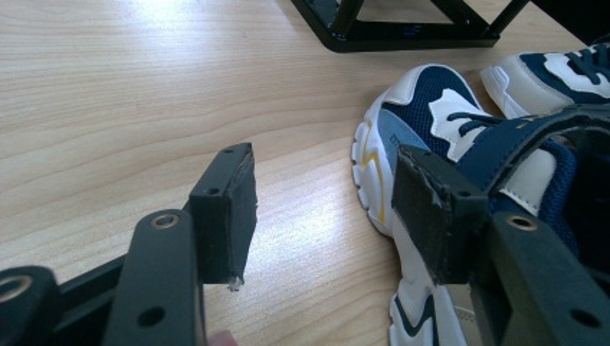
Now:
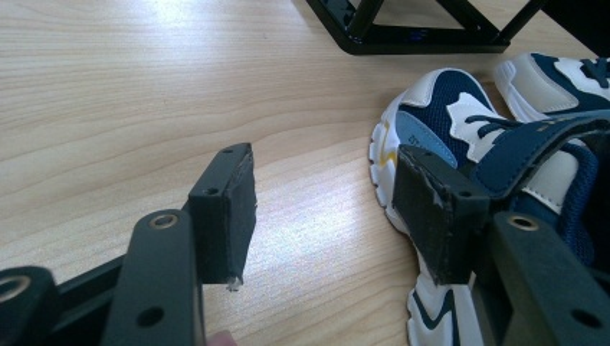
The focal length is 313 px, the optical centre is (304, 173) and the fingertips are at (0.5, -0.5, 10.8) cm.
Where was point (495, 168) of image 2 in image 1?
[473, 168]
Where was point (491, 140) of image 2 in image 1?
[472, 138]
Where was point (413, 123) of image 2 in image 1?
[395, 121]
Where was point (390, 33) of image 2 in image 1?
[375, 30]
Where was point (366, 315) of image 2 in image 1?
[345, 322]
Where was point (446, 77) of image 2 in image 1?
[430, 73]
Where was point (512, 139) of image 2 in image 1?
[492, 137]
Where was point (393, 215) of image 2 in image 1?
[376, 217]
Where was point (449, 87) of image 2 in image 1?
[432, 83]
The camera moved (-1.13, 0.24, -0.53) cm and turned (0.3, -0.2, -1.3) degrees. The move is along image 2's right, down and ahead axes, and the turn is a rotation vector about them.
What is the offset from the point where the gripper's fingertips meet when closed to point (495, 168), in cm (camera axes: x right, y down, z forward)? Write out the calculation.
In image 1: (473, 168)
Lens distortion: small
Corrected for the turn = (473, 168) rotated by (-0.3, 0.2, 1.3) degrees = (474, 173)
Shift in x = 474 − 495 = -21 px
Pixels from centre = 474 − 304 = 170 px
Depth = (focal length × move right − pixels from centre × move ahead) ÷ shift = (313 × (-1.13) − 170 × (-0.53)) ÷ (-21) = (-353.69 − (-90.1)) ÷ (-21) = -263.59 ÷ (-21) = 12.6 cm
Right of the camera = (x − centre x) × depth ÷ focal length = (495 − 304) × 12.6 ÷ 313 = 7.7 cm
Down from the camera = (y − centre y) × depth ÷ focal length = (168 − 173) × 12.6 ÷ 313 = -0.2 cm
Offset = (right, down, depth) − fingertips = (7.7, -0.2, 12.6) − (0.5, -0.5, 10.8) = (7.2, 0.3, 1.8) cm
Between the fingers? no
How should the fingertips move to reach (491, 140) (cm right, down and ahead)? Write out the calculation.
In image 1: (472, 138)
Lens distortion: small
Corrected for the turn = (472, 138) rotated by (-0.3, 0.2, 1.3) degrees = (474, 143)
Shift in x = 474 − 491 = -17 px
Pixels from centre = 474 − 304 = 170 px
Depth = (focal length × move right − pixels from centre × move ahead) ÷ shift = (313 × (-1.13) − 170 × (-0.53)) ÷ (-17) = (-353.69 − (-90.1)) ÷ (-17) = -263.59 ÷ (-17) = 15.5 cm
Right of the camera = (x − centre x) × depth ÷ focal length = (491 − 304) × 15.5 ÷ 313 = 9.3 cm
Down from the camera = (y − centre y) × depth ÷ focal length = (140 − 173) × 15.5 ÷ 313 = -1.6 cm
Offset = (right, down, depth) − fingertips = (9.3, -1.6, 15.5) − (0.5, -0.5, 10.8) = (8.8, -1.1, 4.7) cm
Between the fingers? no
